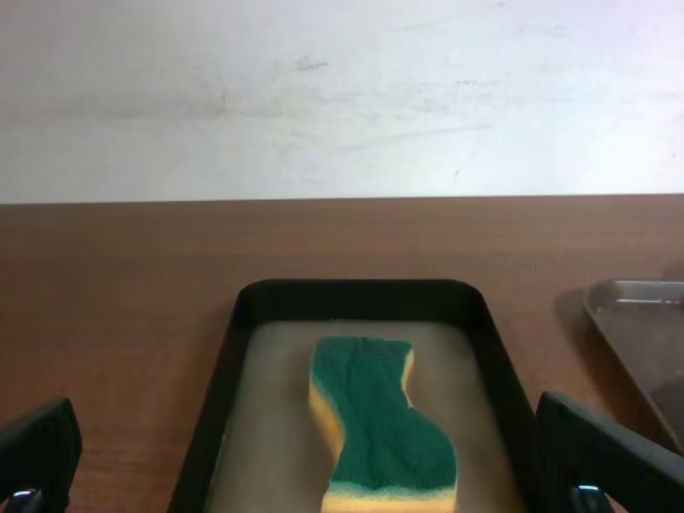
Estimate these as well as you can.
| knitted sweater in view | 0 |
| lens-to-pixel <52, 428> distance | 8.0 centimeters |
